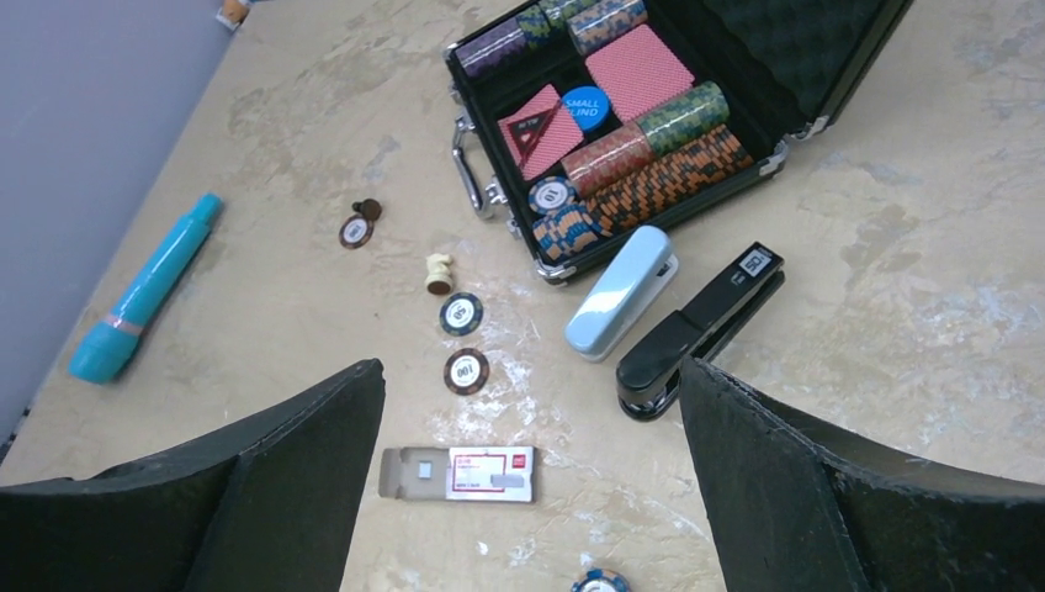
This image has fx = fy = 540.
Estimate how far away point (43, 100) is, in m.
0.626
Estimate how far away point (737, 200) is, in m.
0.425
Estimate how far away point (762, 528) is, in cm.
9.3
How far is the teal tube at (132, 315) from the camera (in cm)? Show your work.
Physical size ≈ 23.1 cm
Edges: (82, 379), (222, 204)
Apparent size = √((222 - 82)² + (379 - 204)²) = 224 px
Depth = focal length · physical size / apparent size = 540 · 23.1 / 224 = 55.7 cm
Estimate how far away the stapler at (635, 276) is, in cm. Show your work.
Physical size ≈ 10.2 cm
Edges: (579, 351), (667, 236)
Apparent size = √((667 - 579)² + (351 - 236)²) = 145 px
Depth = focal length · physical size / apparent size = 540 · 10.2 / 145 = 38.0 cm
